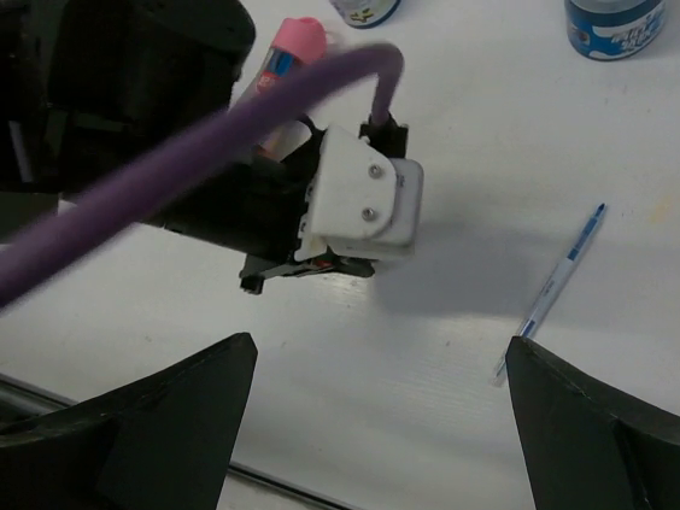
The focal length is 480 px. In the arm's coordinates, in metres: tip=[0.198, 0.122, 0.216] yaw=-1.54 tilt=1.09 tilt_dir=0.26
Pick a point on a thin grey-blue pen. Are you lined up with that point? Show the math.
Thin grey-blue pen: at (555, 287)
Spot straight below the gripper: (508, 357)
Offset right in the picture ≈ 0.034 m
Offset up in the picture ≈ 0.047 m
Picture right, in the arm's axes = (cos(yaw), sin(yaw)) = (cos(-1.54), sin(-1.54)) = (0.031, -1.000)
Picture up, in the arm's axes = (-sin(yaw), cos(yaw)) = (1.000, 0.031)
Move = offset right × picture right + offset up × picture up = 0.034 × (0.031, -1.000) + 0.047 × (1.000, 0.031) = (0.048, -0.033) m
Target = tip + move = (0.198, 0.122) + (0.048, -0.033) = (0.246, 0.089) m
Distance to move = √(0.048² + (-0.033)²) = 0.058 m
Lined up (within 0.02 m)? 0.058 ≥ 0.02, so no
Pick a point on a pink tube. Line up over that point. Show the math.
Pink tube: at (287, 54)
Spot straight below the gripper: (508, 357)
Offset right in the picture ≈ -0.167 m
Offset up in the picture ≈ 0.255 m
Picture right, in the arm's axes = (cos(yaw), sin(yaw)) = (cos(-1.54), sin(-1.54)) = (0.031, -1.000)
Picture up, in the arm's axes = (-sin(yaw), cos(yaw)) = (1.000, 0.031)
Move = offset right × picture right + offset up × picture up = -0.167 × (0.031, -1.000) + 0.255 × (1.000, 0.031) = (0.250, 0.175) m
Target = tip + move = (0.198, 0.122) + (0.250, 0.175) = (0.448, 0.297) m
Distance to move = √(0.250² + 0.175²) = 0.305 m
Lined up before the move (within 0.02 m)? 0.305 ≥ 0.02, so no
